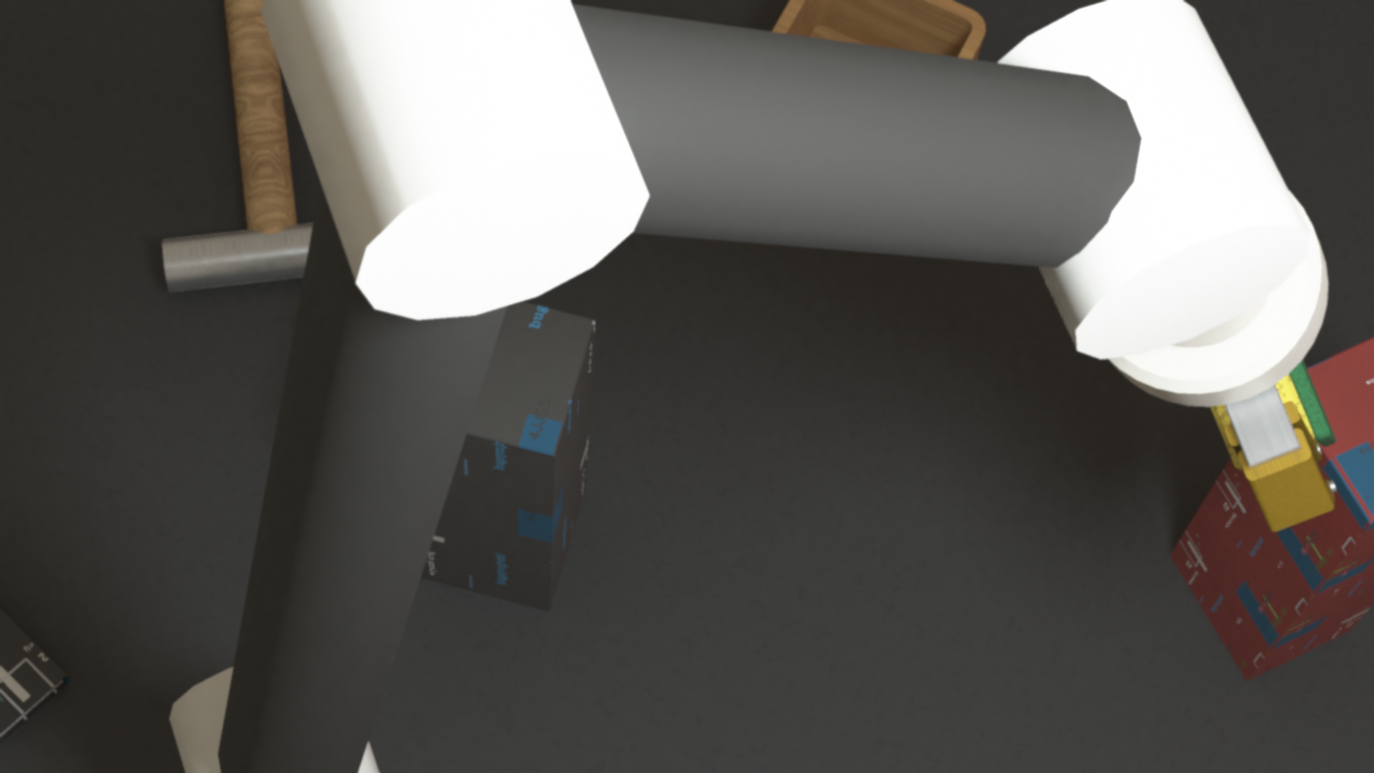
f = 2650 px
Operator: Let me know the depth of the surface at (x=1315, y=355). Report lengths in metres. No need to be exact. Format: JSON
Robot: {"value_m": 1.4}
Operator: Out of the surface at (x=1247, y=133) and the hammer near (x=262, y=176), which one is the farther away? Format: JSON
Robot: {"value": "hammer near (x=262, y=176)"}
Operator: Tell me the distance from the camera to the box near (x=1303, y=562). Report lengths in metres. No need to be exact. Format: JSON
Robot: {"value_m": 1.2}
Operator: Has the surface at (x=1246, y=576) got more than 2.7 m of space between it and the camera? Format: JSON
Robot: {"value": false}
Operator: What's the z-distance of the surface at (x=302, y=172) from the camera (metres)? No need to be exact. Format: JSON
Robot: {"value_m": 1.4}
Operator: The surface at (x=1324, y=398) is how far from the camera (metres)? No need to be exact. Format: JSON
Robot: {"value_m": 1.1}
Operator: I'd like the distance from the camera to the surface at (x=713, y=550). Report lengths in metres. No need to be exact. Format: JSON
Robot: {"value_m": 1.3}
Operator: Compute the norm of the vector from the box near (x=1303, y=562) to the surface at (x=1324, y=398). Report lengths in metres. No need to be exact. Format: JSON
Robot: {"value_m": 0.1}
